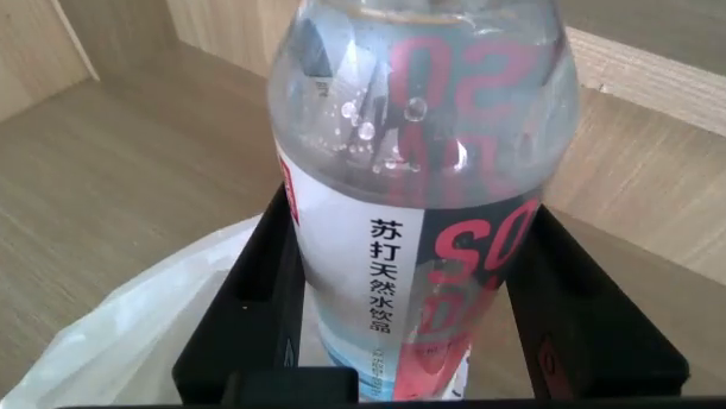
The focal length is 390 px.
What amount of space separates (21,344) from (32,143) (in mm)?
220

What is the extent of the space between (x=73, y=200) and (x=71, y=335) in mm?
169

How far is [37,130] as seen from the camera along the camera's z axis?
0.405m

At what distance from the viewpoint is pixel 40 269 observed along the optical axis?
31.3cm

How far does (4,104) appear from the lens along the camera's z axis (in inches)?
16.73

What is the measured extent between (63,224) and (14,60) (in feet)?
0.857

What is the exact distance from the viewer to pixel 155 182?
1.232ft

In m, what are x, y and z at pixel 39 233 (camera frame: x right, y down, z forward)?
(-0.278, 0.025, 0.332)

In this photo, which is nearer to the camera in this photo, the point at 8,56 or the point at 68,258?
the point at 68,258

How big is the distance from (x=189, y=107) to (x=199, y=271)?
244 millimetres

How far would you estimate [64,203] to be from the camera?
352 millimetres

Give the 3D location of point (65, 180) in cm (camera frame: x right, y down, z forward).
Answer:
(-28.4, -2.3, 36.9)

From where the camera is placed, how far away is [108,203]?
0.357 m

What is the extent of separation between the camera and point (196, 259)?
0.271 meters

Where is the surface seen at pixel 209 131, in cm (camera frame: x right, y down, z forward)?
(-16.8, -8.1, 42.5)

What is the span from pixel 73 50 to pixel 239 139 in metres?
0.279

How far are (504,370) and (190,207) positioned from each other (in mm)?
304

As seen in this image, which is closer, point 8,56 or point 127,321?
point 127,321

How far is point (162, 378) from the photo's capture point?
25.5 cm

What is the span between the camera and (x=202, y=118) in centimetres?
43.5

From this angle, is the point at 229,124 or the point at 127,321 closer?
the point at 127,321
